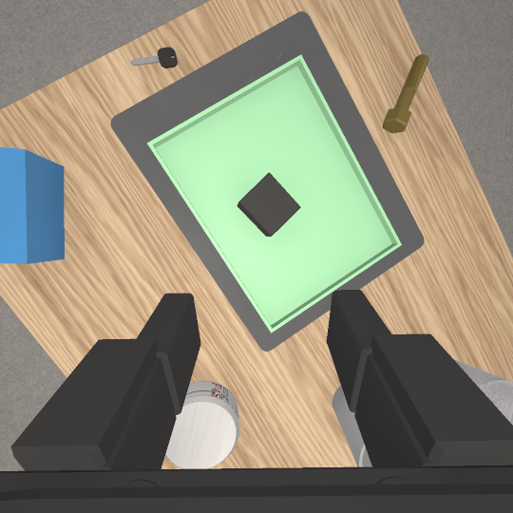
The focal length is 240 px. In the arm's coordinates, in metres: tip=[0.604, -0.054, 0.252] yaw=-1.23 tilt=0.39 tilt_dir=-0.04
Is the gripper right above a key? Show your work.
Key: at (160, 58)
Where the gripper would land: (237, 264)
Offset right in the image ≈ -0.075 m
Offset up in the image ≈ 0.219 m
Image right, in the arm's axes = (cos(yaw), sin(yaw)) = (cos(-1.23), sin(-1.23)) = (0.334, -0.942)
Image up, in the arm's axes = (-sin(yaw), cos(yaw)) = (0.942, 0.334)
Move = offset right · image right + offset up · image up = -0.075 · (0.334, -0.942) + 0.219 · (0.942, 0.334) = (0.181, 0.144) m
New position = tip + move = (0.604, -0.054) + (0.181, 0.144) = (0.785, 0.090) m
Length of the move = √(0.181² + 0.144²) = 0.231 m
Lined up (within 0.02 m)? 0.231 ≥ 0.02, so no
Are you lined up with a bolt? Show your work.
Bolt: at (401, 112)
Where the gripper would land: (237, 264)
Offset right in the image ≈ 0.186 m
Offset up in the image ≈ 0.166 m
Image right, in the arm's axes = (cos(yaw), sin(yaw)) = (cos(-1.23), sin(-1.23)) = (0.334, -0.942)
Image up, in the arm's axes = (-sin(yaw), cos(yaw)) = (0.942, 0.334)
Move = offset right · image right + offset up · image up = 0.186 · (0.334, -0.942) + 0.166 · (0.942, 0.334) = (0.218, -0.120) m
New position = tip + move = (0.604, -0.054) + (0.218, -0.120) = (0.822, -0.174) m
Length of the move = √(0.218² + (-0.120)²) = 0.249 m
Lined up (within 0.02 m)? 0.249 ≥ 0.02, so no
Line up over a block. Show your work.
Block: at (268, 205)
Where the gripper would land: (237, 264)
Offset right in the image ≈ 0.031 m
Offset up in the image ≈ 0.062 m
Image right, in the arm's axes = (cos(yaw), sin(yaw)) = (cos(-1.23), sin(-1.23)) = (0.334, -0.942)
Image up, in the arm's axes = (-sin(yaw), cos(yaw)) = (0.942, 0.334)
Move = offset right · image right + offset up · image up = 0.031 · (0.334, -0.942) + 0.062 · (0.942, 0.334) = (0.069, -0.008) m
New position = tip + move = (0.604, -0.054) + (0.069, -0.008) = (0.673, -0.062) m
Length of the move = √(0.069² + (-0.008)²) = 0.069 m
Lined up before moving (within 0.02 m)? 0.069 ≥ 0.02, so no
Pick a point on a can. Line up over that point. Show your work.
Can: at (204, 427)
Where the gripper would land: (237, 264)
Offset right in the image ≈ -0.041 m
Offset up in the image ≈ -0.170 m
Image right, in the arm's axes = (cos(yaw), sin(yaw)) = (cos(-1.23), sin(-1.23)) = (0.334, -0.942)
Image up, in the arm's axes = (-sin(yaw), cos(yaw)) = (0.942, 0.334)
Move = offset right · image right + offset up · image up = -0.041 · (0.334, -0.942) + (-0.170) · (0.942, 0.334) = (-0.174, -0.018) m
New position = tip + move = (0.604, -0.054) + (-0.174, -0.018) = (0.430, -0.072) m
Length of the move = √((-0.174)² + (-0.018)²) = 0.175 m
Lined up before moving (within 0.02 m)? 0.175 ≥ 0.02, so no
